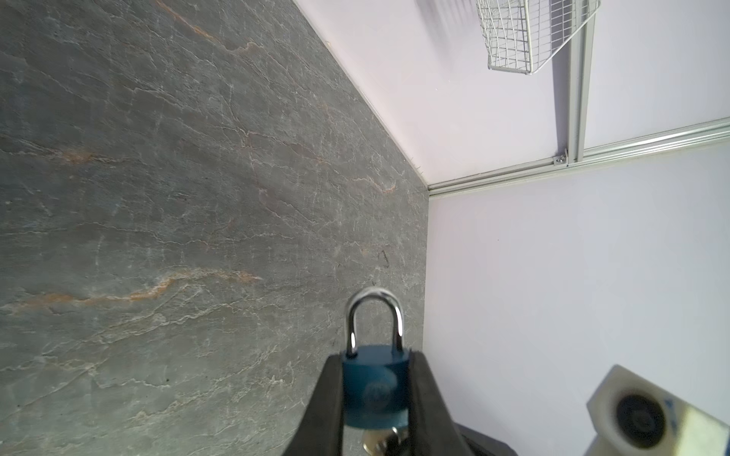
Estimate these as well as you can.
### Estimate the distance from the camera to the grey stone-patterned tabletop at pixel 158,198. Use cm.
23.7 cm

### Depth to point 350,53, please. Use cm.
50.9 cm

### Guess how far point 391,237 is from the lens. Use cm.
59.6 cm

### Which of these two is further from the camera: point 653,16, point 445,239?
point 445,239

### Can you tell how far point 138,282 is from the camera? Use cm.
21.8 cm

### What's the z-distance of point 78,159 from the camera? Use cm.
19.8 cm

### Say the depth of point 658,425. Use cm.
10.5 cm

